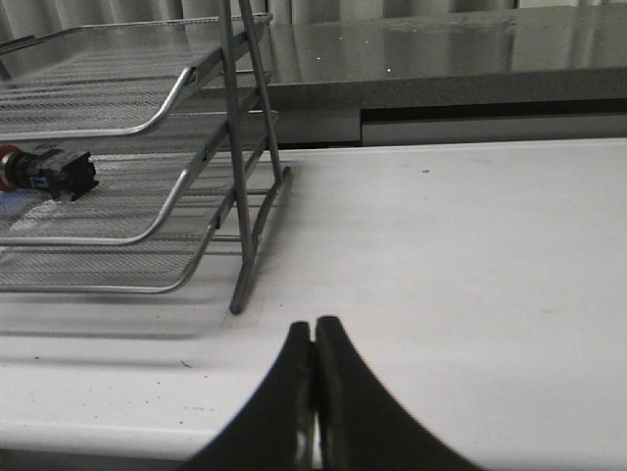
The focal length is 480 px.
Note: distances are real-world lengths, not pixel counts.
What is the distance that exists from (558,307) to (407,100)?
0.37m

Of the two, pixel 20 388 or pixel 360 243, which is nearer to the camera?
pixel 20 388

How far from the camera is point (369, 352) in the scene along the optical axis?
1.146 feet

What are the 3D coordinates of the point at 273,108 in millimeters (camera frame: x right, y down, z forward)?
(-51, -163, 680)

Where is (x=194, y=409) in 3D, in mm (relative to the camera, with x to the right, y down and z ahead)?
(-76, 121, 318)

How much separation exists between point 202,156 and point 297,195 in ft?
0.75

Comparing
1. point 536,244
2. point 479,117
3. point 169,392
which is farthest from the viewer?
point 479,117

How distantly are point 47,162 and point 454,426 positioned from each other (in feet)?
1.10

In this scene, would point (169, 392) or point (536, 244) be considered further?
point (536, 244)

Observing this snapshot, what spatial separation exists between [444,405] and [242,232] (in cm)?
22.1

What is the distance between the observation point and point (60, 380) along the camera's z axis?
349mm

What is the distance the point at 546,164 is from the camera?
1.946 feet

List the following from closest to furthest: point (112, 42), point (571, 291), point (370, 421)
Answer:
point (370, 421), point (571, 291), point (112, 42)

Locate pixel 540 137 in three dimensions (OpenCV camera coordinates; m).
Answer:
(0.314, -0.118, 0.665)

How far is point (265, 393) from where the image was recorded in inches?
3.18

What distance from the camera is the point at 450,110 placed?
0.66m

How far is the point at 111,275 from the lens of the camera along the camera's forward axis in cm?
44.0

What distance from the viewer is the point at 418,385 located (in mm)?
322

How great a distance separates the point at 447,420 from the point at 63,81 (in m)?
0.45

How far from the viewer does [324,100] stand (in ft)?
2.19

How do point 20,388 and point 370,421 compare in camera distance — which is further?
point 20,388

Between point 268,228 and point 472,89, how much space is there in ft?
1.12

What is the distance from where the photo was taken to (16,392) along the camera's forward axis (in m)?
0.34
